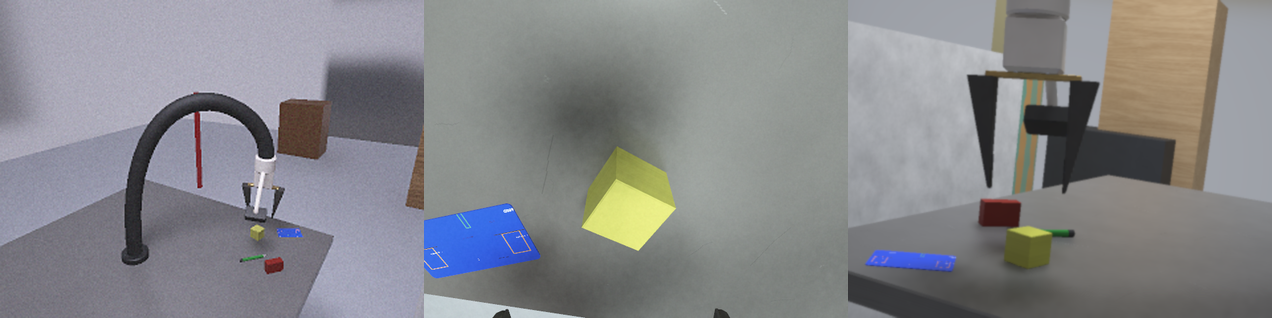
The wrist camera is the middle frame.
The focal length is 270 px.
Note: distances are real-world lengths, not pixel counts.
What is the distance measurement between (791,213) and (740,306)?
0.111 meters

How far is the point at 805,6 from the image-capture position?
12.7 cm

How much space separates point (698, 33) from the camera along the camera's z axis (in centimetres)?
13.1

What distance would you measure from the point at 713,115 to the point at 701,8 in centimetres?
5.5

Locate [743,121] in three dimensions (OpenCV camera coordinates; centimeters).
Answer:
(6.2, -2.2, 15.5)

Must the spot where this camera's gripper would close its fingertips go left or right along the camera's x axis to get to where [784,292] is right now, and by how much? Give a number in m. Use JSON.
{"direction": "right", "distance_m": 0.142}

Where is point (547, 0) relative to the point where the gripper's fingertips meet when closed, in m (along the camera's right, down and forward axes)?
(-0.030, -0.132, 0.017)

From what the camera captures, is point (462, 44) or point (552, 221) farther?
point (552, 221)

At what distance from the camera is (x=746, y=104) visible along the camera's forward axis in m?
0.150

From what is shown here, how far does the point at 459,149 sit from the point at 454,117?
0.020 m

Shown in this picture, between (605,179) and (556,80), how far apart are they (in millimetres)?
57

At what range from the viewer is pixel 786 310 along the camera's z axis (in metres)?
0.253

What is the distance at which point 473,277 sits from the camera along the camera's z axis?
0.687ft

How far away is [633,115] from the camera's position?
0.492 ft

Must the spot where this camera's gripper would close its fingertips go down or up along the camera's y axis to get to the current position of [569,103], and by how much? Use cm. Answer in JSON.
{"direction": "up", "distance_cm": 9.0}

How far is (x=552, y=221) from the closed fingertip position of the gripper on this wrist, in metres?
0.096

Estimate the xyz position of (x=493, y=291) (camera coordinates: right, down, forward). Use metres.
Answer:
(-0.116, 0.108, 0.219)

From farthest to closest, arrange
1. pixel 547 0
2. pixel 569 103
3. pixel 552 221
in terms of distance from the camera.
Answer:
pixel 552 221
pixel 569 103
pixel 547 0

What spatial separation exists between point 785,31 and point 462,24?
0.153 meters

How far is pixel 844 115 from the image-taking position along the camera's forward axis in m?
0.156

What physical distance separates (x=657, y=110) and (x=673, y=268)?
0.133m

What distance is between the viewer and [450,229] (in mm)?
183

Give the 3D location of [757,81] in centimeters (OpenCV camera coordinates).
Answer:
(6.5, -4.1, 14.4)

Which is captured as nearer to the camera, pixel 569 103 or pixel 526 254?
pixel 569 103

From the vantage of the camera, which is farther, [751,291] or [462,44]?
[751,291]

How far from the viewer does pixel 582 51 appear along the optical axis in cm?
13.2

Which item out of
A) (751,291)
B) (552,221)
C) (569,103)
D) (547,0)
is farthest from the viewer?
(751,291)
